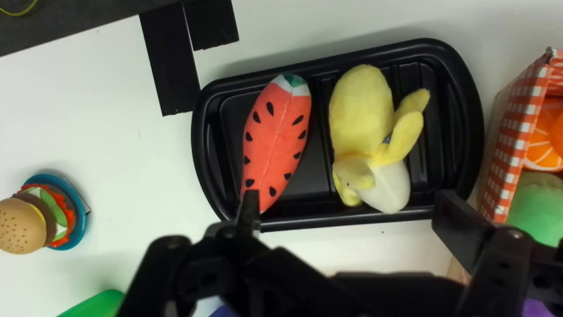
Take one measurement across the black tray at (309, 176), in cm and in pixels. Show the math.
Real span ≈ 15.5 cm
Edge pixels: (322, 58), (355, 224)
Apparent span = √((355 − 322)² + (224 − 58)²) = 169 px
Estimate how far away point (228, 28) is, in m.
0.319
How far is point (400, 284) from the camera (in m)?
0.092
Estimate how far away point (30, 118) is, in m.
0.390
